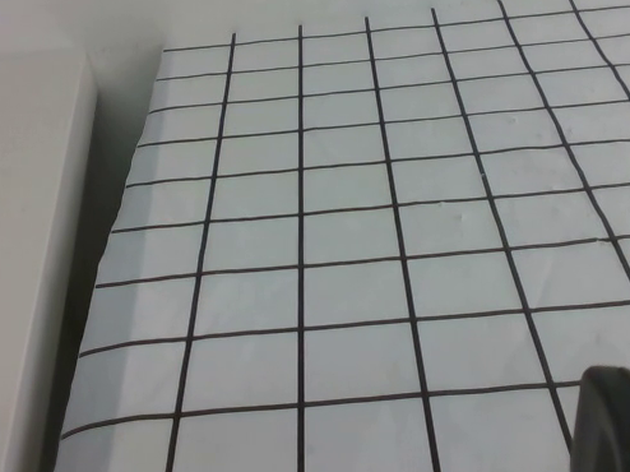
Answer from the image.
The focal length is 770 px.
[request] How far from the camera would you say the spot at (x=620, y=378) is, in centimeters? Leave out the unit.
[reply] 10.4
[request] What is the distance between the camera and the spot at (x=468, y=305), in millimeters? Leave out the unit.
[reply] 353
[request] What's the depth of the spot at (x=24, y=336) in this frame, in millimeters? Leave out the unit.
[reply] 361
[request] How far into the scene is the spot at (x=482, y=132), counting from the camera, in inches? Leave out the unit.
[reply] 17.9
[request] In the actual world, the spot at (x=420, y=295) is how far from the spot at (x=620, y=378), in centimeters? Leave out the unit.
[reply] 25.7
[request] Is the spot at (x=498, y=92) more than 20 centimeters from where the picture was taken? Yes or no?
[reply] yes
